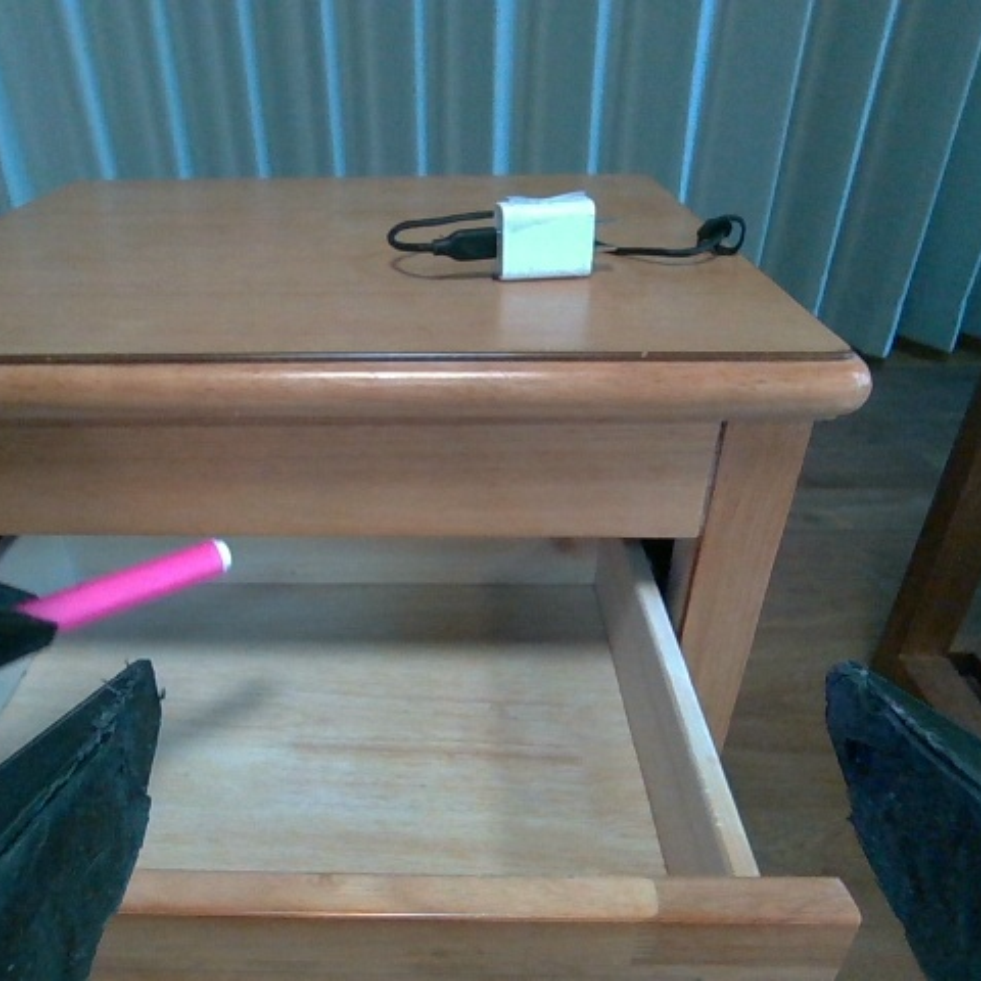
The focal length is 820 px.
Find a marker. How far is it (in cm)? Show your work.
Location: (127, 585)
Endpoints: (38, 619), (230, 555)
Size in the image = √((230 − 38)² + (619 − 555)²) = 202 px
True size ≈ 7.7 cm
Distance = focal length × true size ÷ size in the image = 820 × 7.7 ÷ 202 = 31.3 cm
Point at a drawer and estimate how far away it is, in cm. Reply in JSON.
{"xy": [372, 894], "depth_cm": 23.1}
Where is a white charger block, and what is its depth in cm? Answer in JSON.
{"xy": [544, 238], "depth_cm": 39.6}
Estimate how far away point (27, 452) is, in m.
0.354
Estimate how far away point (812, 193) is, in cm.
131.8
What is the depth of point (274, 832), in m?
0.371
